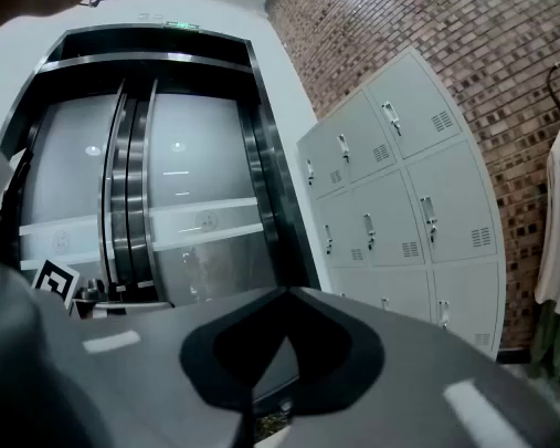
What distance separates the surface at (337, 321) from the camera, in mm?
Maybe 66 mm.
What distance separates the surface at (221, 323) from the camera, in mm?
Maybe 64 mm.
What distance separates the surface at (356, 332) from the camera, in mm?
Maybe 57 mm.
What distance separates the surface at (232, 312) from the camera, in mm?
Maybe 73 mm.
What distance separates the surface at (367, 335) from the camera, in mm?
Maybe 54 mm.
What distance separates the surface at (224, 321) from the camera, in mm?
Maybe 65 mm.
